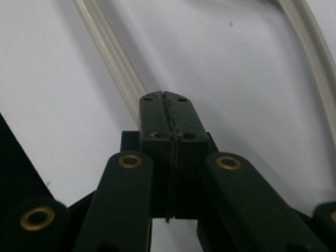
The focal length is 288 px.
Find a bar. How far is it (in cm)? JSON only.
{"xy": [98, 34], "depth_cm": 15.2}
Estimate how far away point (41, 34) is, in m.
0.162
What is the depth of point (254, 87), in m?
0.133
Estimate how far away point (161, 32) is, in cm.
15.0
